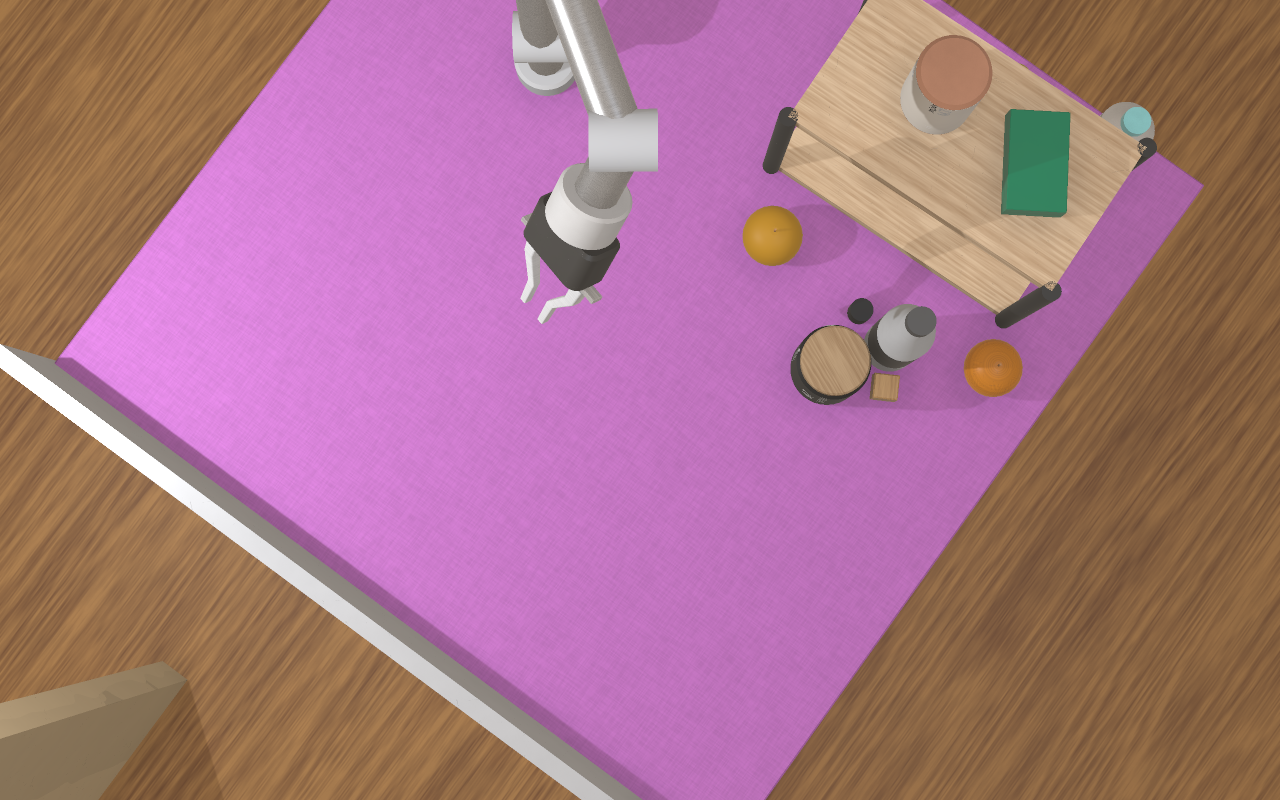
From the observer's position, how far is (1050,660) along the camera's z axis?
256.5 cm

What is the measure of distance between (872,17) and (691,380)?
0.46m

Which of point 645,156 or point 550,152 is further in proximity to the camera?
point 550,152

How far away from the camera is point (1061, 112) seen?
174.4 centimetres

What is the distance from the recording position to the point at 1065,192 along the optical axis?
173.8cm

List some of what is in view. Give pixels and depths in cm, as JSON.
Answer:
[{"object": "bottle", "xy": [901, 336], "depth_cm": 181.3}, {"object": "cap", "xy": [860, 311], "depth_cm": 196.4}]

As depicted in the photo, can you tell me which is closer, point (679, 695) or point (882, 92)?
point (882, 92)

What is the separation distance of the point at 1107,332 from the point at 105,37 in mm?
1588

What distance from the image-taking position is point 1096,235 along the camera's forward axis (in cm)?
200.0

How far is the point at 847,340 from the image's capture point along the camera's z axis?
6.190 ft

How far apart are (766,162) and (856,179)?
4.29 inches

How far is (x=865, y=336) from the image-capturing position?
1.99 meters

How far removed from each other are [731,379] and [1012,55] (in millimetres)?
503

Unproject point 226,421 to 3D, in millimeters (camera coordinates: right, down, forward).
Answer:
(-475, 25, 1984)

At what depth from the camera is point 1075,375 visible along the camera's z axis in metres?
2.60

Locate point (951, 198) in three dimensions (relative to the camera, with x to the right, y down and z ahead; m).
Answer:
(0.319, -0.206, 1.766)

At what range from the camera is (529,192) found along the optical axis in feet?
6.58

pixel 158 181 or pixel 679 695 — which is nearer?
pixel 679 695
